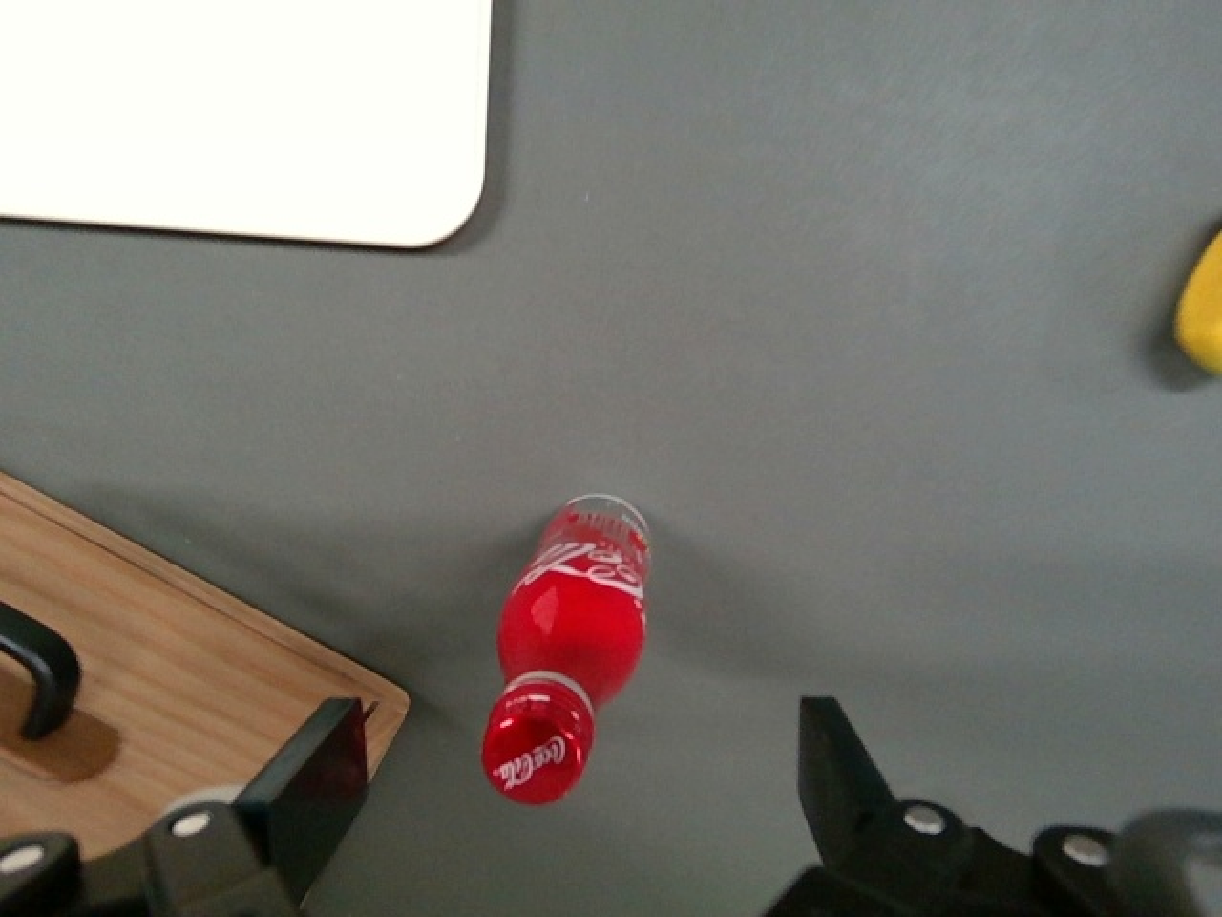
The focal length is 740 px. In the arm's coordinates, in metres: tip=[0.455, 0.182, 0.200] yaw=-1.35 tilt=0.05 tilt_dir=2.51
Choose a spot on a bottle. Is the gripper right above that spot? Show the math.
Bottle: pixel (569, 631)
Going straight down, the gripper lands at: (607, 548)
Error right in the image: about -0.010 m
Error up in the image: about -0.015 m
Image right, in the arm's axes = (cos(yaw), sin(yaw)) = (cos(-1.35), sin(-1.35)) = (0.219, -0.976)
Image up, in the arm's axes = (-sin(yaw), cos(yaw)) = (0.976, 0.219)
Move = error right * image right + error up * image up = -0.010 * (0.219, -0.976) + (-0.015) * (0.976, 0.219) = (-0.017, 0.006) m
Target = tip + move = (0.455, 0.182) + (-0.017, 0.006) = (0.438, 0.188) m
Length of the move = sqrt((-0.017)^2 + 0.006^2) = 0.018 m
Lined up (within 0.02 m)? 0.018 < 0.02, so yes
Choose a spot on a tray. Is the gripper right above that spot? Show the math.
Tray: pixel (247, 134)
Going straight down, the gripper lands at: (607, 548)
Error right in the image: about -0.165 m
Error up in the image: about 0.174 m
Image right, in the arm's axes = (cos(yaw), sin(yaw)) = (cos(-1.35), sin(-1.35)) = (0.219, -0.976)
Image up, in the arm's axes = (-sin(yaw), cos(yaw)) = (0.976, 0.219)
Move = error right * image right + error up * image up = -0.165 * (0.219, -0.976) + 0.174 * (0.976, 0.219) = (0.134, 0.199) m
Target = tip + move = (0.455, 0.182) + (0.134, 0.199) = (0.589, 0.381) m
Length of the move = sqrt(0.134^2 + 0.199^2) = 0.240 m
Lined up (within 0.02 m)? 0.240 >= 0.02, so no
